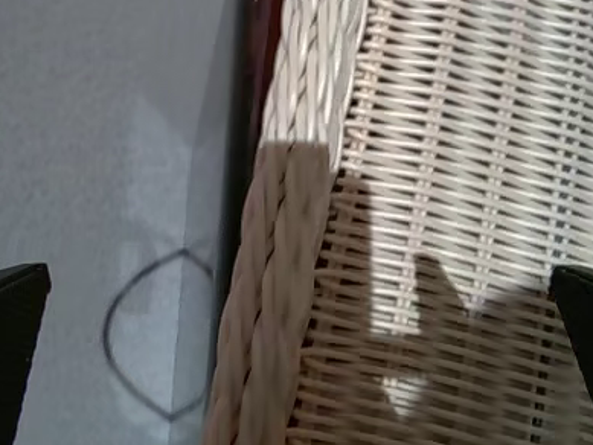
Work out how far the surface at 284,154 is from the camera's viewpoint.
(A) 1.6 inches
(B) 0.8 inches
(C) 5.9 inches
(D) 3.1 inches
C
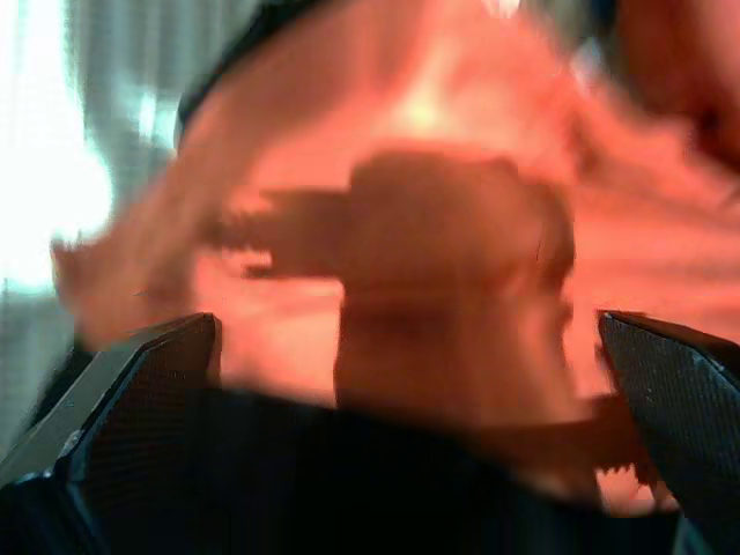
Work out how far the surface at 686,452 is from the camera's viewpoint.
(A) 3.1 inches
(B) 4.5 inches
A
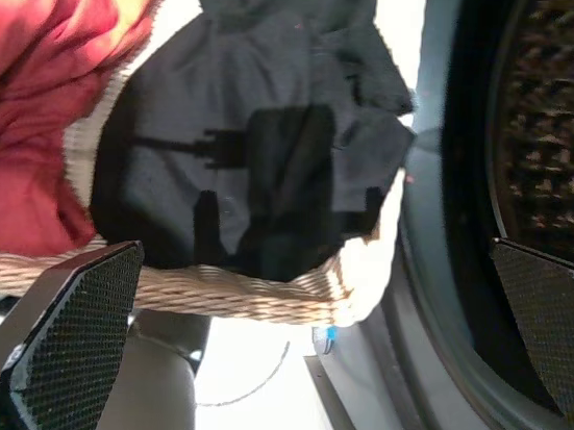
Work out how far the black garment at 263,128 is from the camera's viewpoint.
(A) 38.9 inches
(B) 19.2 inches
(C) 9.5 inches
C
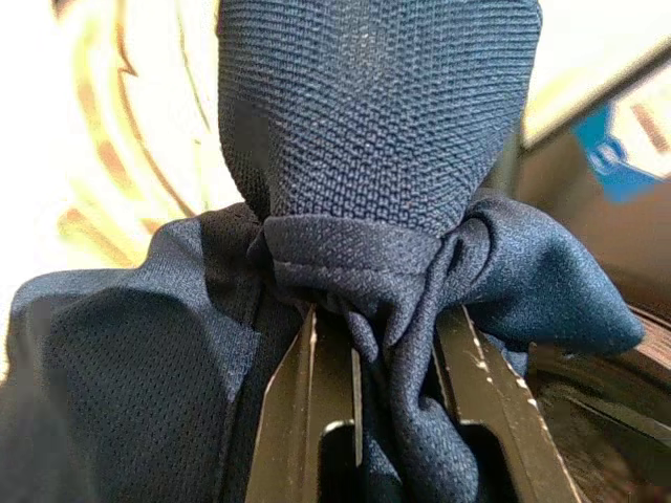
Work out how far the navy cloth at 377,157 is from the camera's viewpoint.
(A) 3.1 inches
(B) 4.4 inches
A
